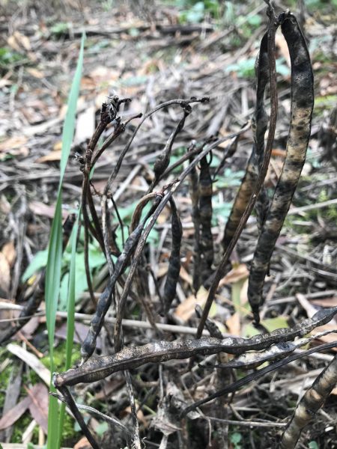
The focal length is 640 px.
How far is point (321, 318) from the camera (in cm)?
26.3
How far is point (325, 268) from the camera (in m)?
0.42
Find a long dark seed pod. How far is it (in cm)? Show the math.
Pixel: (290, 161)
Opposite edges: (257, 320), (295, 17)
Span in pixels = sqrt((295 - 257)^2 + (320 - 17)^2) = 305 px
Physical span ≈ 12.8 cm
Depth = focal length * physical span / span in pixels = 640 * 12.8 / 305 = 26.9 cm
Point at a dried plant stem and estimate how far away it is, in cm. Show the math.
Pixel: (261, 173)
Opposite edges: (198, 337), (272, 12)
Span in pixels = sqrt((272 - 198)^2 + (337 - 12)^2) = 333 px
Physical span ≈ 13.8 cm
Depth = focal length * physical span / span in pixels = 640 * 13.8 / 333 = 26.5 cm
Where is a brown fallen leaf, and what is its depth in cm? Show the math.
Pixel: (39, 405)
Opposite edges: (37, 384), (46, 433)
Span in pixels = sqrt((46 - 37)^2 + (433 - 384)^2) = 50 px
Physical span ≈ 2.9 cm
Depth = focal length * physical span / span in pixels = 640 * 2.9 / 50 = 37.1 cm
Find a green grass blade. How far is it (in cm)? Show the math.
Pixel: (70, 319)
Opposite edges: (58, 447), (79, 211)
Span in pixels = sqrt((79 - 58)^2 + (447 - 211)^2) = 237 px
Physical span ≈ 10.4 cm
Depth = focal length * physical span / span in pixels = 640 * 10.4 / 237 = 28.1 cm
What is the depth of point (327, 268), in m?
0.41
